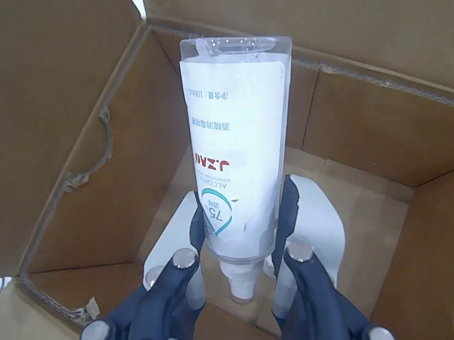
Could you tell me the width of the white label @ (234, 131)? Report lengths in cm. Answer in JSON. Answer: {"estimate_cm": 3.6}
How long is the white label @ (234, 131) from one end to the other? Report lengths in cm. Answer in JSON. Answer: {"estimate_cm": 8.2}
